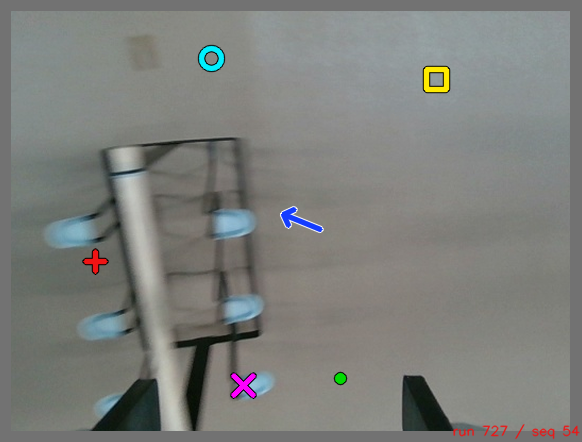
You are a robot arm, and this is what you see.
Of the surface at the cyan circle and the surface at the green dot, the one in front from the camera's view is the surface at the cyan circle.
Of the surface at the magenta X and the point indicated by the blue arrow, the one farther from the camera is the point indicated by the blue arrow.
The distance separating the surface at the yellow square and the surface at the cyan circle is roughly 23cm.
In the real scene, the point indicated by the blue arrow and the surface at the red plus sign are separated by 21cm, point to point.
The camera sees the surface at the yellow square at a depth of 43cm.
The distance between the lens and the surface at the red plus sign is 44cm.
